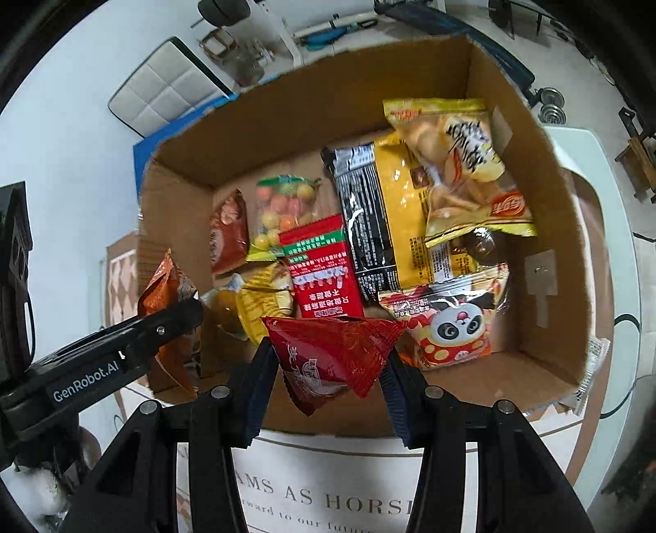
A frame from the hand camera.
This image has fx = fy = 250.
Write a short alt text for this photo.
A black robotic gripper reaches over an open cardboard box of colourful packets.

For this image, determine the depth of the black-yellow packet located at (382, 221).
About 0.187 m.

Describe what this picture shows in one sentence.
Seen from above, a cardboard box holds assorted snack-style packets in red, yellow and other colours, with black gripper jaws in front of it.

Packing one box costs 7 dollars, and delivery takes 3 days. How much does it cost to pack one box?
Packing one box costs 7 dollars.

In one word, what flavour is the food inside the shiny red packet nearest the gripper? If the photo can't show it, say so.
Unknown

